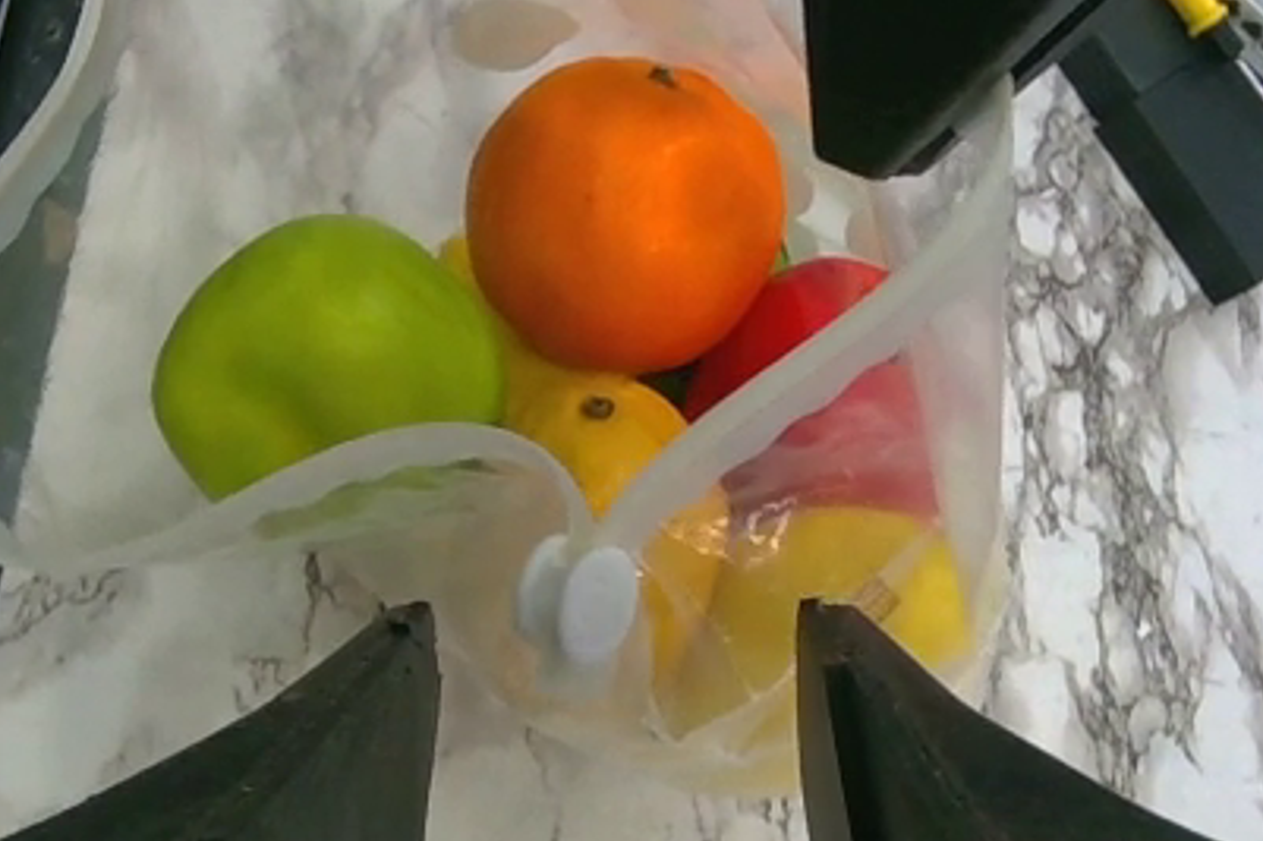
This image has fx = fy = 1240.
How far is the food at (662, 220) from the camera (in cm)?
27.6
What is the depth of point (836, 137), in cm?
16.0
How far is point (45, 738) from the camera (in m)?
0.312
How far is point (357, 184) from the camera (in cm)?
39.6
